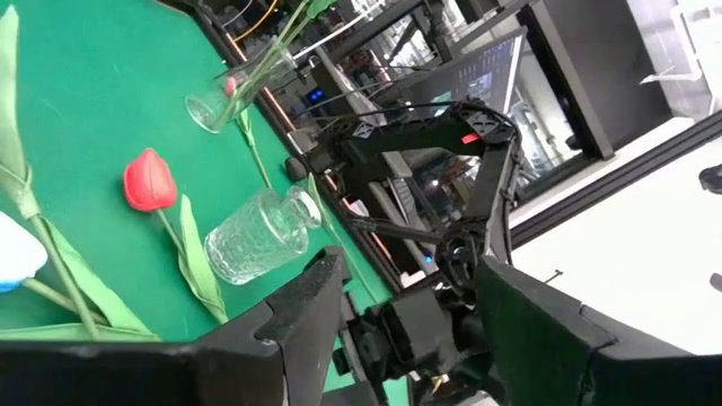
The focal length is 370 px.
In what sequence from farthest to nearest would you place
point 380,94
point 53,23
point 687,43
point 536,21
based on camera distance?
point 536,21
point 687,43
point 380,94
point 53,23

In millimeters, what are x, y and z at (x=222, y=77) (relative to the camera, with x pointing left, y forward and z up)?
(177, 454, 161)

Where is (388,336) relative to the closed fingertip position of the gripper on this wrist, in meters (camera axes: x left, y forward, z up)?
(-0.010, 0.190, -0.088)

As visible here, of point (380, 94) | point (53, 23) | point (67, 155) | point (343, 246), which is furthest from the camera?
point (380, 94)

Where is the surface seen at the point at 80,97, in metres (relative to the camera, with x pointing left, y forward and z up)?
(0.242, 0.308, 0.093)

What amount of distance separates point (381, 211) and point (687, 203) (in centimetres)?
330.6

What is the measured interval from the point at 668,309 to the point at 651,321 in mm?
151

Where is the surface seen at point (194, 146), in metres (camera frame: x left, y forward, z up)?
(0.200, 0.428, 0.071)

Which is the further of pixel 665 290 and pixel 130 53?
pixel 665 290

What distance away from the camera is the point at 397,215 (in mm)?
1110

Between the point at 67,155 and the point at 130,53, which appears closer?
the point at 67,155

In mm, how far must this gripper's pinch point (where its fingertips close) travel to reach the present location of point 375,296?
620

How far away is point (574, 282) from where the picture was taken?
331.2cm

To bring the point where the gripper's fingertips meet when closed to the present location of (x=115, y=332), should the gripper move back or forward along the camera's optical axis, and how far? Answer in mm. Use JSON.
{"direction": "forward", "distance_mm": 102}

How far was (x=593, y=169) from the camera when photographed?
3.372m

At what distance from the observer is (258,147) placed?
0.608 m

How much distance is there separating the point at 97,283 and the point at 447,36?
4.215ft

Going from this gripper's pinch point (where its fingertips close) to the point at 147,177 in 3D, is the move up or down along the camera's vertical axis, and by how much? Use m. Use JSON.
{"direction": "up", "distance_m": 0.042}

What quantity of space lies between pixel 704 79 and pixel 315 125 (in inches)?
132.29

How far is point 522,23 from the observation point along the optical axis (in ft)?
10.752

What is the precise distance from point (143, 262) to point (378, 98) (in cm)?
94.1

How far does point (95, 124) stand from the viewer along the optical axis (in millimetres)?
305

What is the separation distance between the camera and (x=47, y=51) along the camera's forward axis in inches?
11.97

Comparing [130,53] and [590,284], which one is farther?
[590,284]

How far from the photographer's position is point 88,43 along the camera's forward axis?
35.7 cm

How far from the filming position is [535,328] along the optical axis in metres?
0.069

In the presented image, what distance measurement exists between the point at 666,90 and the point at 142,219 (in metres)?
4.128
